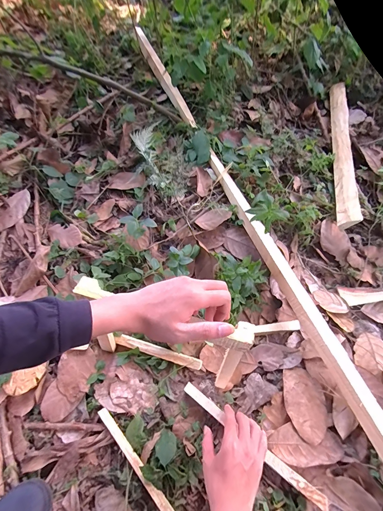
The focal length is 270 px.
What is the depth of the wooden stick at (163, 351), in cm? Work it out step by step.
Opposite edges: (114, 337), (202, 366)
True size ≈ 19.8 cm
Apparent size = √((202 - 114)² + (366 - 337)²) = 93 px
Distance from the camera = focal length · true size / apparent size = 270 · 19.8 / 93 = 57.5 cm
